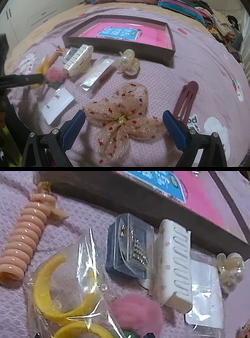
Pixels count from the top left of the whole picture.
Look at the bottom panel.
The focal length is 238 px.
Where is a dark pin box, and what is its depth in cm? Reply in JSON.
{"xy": [128, 247], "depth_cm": 17.0}
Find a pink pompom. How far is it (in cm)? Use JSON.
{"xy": [138, 314], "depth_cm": 13.5}
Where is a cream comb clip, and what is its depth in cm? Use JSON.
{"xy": [175, 264], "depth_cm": 16.9}
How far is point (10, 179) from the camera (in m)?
0.167
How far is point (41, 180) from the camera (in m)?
0.177
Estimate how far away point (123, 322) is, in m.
0.131
